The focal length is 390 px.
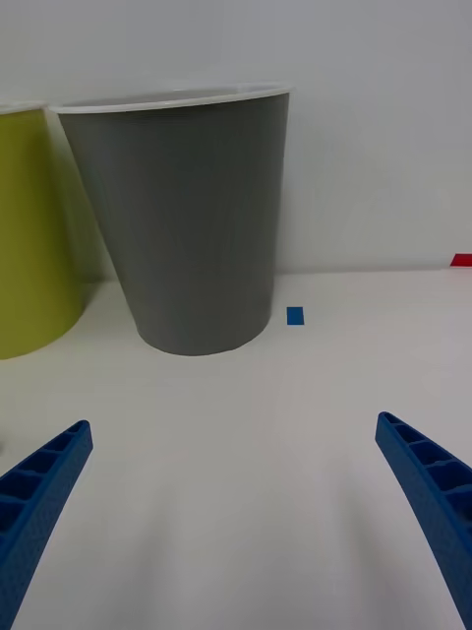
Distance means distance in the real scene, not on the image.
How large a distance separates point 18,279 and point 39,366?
0.094 metres

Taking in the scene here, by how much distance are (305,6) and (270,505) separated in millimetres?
433

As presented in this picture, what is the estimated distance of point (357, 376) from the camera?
0.359m

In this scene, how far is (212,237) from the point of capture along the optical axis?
321 millimetres

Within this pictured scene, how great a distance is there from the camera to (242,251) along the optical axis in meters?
0.340

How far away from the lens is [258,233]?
0.341 m

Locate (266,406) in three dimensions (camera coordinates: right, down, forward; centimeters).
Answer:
(2.8, 7.8, 33.6)

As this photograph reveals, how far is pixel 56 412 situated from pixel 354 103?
1.405ft

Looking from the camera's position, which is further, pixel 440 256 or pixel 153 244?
pixel 440 256

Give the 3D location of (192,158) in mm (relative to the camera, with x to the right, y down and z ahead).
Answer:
(-30, -113, 276)

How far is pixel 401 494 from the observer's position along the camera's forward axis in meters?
0.261

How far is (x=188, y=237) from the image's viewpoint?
317 mm

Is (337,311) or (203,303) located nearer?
(203,303)

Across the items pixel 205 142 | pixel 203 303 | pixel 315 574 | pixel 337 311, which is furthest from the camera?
pixel 337 311

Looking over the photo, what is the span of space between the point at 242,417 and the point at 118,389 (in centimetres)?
12.5

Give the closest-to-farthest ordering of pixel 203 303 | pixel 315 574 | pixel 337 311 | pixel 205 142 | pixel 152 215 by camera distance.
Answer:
pixel 315 574
pixel 205 142
pixel 152 215
pixel 203 303
pixel 337 311

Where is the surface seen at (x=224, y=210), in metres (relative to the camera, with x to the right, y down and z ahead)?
(-0.008, -0.085, 0.309)

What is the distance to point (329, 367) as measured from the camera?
1.220ft

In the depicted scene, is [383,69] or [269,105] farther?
[383,69]

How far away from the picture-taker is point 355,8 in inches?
14.11

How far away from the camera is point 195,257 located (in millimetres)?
329

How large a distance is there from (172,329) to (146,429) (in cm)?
10.2

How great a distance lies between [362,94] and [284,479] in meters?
0.382
